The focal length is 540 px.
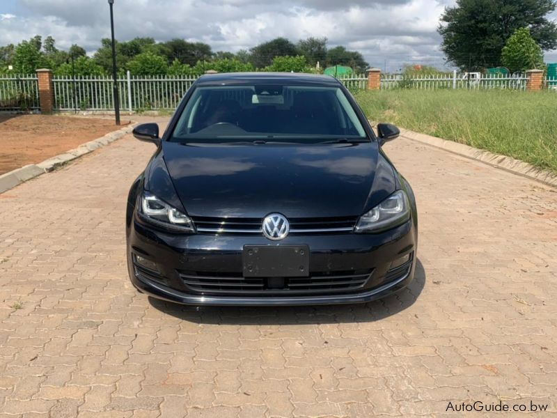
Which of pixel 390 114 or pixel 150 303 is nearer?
pixel 150 303

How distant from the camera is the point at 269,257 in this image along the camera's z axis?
10.2 feet

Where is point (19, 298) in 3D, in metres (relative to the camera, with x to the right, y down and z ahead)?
(-1.90, 0.65, 3.93)

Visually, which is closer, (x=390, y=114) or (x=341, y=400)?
(x=341, y=400)

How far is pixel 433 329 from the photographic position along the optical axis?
11.5ft

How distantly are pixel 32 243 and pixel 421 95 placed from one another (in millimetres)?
17524

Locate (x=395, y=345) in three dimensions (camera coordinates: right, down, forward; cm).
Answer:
(71, 83, 327)

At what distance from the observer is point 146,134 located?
449cm

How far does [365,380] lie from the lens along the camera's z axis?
9.49ft

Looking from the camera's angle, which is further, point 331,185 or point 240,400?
point 331,185

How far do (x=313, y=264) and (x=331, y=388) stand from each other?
696 millimetres

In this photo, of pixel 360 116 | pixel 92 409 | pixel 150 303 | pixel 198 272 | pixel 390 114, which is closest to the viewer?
pixel 92 409

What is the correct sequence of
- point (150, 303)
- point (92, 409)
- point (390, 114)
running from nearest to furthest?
point (92, 409)
point (150, 303)
point (390, 114)

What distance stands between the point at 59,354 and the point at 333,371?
159cm

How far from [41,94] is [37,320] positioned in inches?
937

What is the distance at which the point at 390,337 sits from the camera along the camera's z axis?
3365mm

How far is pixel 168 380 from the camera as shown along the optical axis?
2.87m

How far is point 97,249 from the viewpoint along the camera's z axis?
5.09 metres

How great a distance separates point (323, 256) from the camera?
3.12 meters

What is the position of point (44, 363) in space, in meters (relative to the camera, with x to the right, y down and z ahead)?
(-1.31, 0.87, 3.03)

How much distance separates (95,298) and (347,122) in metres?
2.50

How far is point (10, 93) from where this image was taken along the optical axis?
2467 cm

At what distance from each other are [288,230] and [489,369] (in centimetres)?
136
